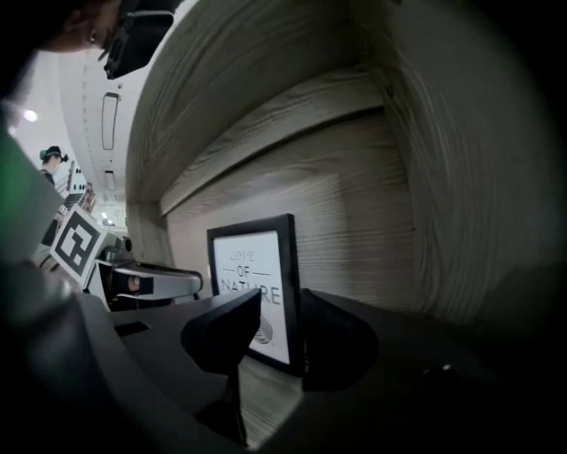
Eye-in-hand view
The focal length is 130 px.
the spot at pixel [170, 147] observed depth:
15.9 centimeters
distance camera to the spot at pixel [267, 170]:
15.2 centimeters
3D distance between the spot at pixel [234, 151] and the spot at pixel [170, 147]:
11.6 centimeters
